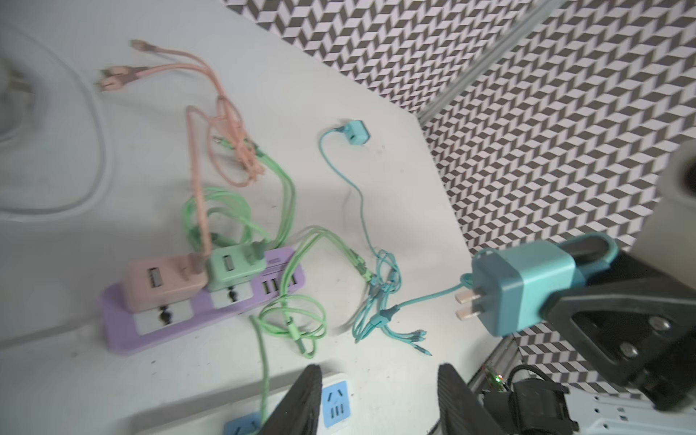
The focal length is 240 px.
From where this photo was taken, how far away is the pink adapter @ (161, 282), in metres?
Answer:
0.16
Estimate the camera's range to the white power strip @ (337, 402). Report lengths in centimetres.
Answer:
27
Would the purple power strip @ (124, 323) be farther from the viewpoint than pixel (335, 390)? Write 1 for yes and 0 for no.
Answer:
0
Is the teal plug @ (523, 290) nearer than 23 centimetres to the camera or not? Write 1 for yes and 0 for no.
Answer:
1
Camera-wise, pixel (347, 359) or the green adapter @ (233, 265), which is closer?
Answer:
green adapter @ (233, 265)
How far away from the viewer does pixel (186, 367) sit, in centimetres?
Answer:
21
